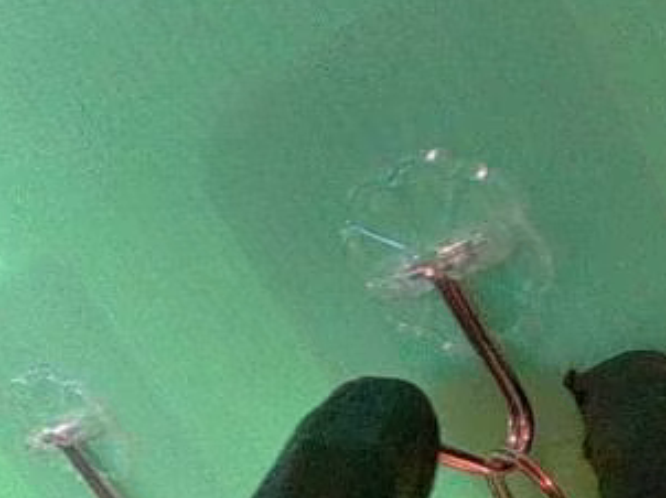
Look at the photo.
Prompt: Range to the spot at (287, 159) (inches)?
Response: 4.4 inches.

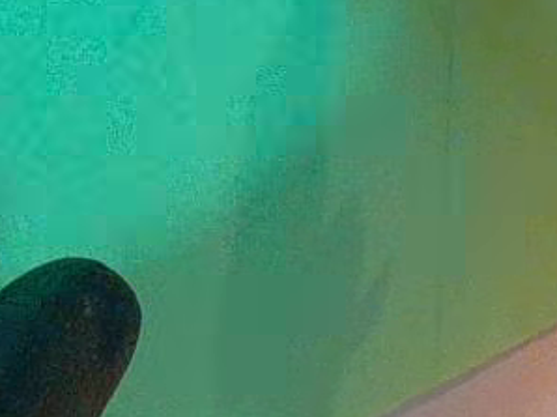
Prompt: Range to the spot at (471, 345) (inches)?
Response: 17.5 inches.

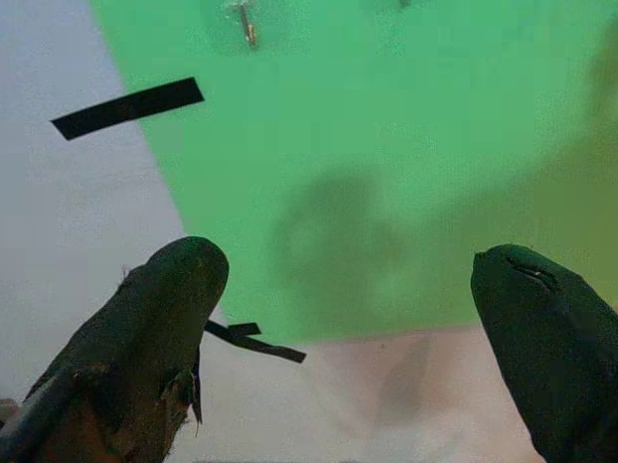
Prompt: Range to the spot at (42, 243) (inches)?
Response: 13.3 inches.

